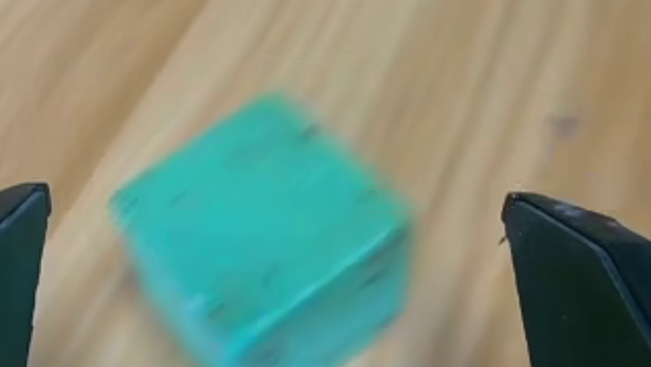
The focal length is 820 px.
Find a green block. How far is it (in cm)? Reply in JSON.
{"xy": [268, 240], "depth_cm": 13.3}
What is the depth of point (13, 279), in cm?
10.4
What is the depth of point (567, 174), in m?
0.180
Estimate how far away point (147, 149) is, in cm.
20.3
